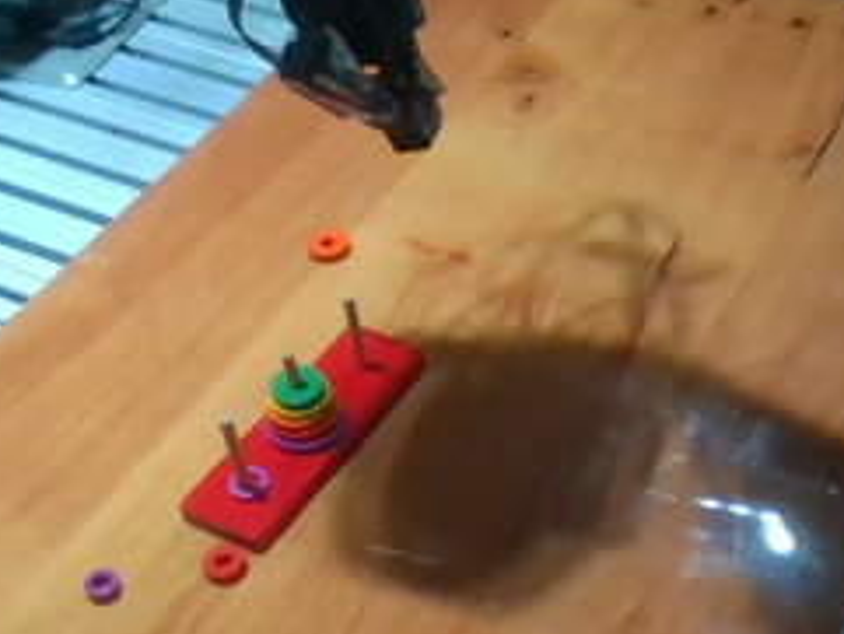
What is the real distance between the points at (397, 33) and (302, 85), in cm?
7.5
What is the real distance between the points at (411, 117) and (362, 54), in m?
0.048
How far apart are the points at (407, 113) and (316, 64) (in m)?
0.085
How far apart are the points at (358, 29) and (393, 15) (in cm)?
3.0
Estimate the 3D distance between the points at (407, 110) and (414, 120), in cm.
0.7
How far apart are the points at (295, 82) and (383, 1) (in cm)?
7.3
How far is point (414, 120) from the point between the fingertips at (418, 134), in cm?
2.4
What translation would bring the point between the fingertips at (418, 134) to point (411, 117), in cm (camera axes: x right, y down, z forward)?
0.0, -0.4, -2.6
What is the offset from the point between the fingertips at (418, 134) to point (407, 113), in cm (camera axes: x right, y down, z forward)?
-0.2, -0.5, -2.7
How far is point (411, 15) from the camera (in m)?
0.831
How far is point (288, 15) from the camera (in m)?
0.758
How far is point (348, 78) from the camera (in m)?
0.770
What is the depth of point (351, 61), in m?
0.800
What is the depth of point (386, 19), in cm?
80.9
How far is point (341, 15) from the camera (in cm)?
76.9
